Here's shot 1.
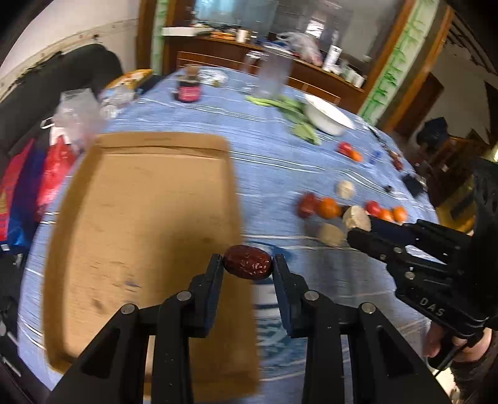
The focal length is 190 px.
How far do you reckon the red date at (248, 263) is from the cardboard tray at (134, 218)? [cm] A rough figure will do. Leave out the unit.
15

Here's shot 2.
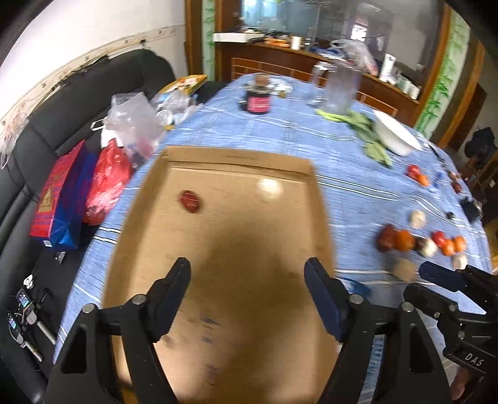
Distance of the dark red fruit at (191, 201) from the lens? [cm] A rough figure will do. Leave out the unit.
20

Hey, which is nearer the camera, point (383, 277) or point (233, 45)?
point (383, 277)

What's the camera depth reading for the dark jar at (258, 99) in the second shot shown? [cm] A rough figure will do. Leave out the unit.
34

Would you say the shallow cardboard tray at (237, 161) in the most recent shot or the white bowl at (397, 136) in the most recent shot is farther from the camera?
white bowl

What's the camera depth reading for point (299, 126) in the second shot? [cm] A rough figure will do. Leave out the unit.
36

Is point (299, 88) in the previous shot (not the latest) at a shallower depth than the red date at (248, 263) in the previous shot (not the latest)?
no

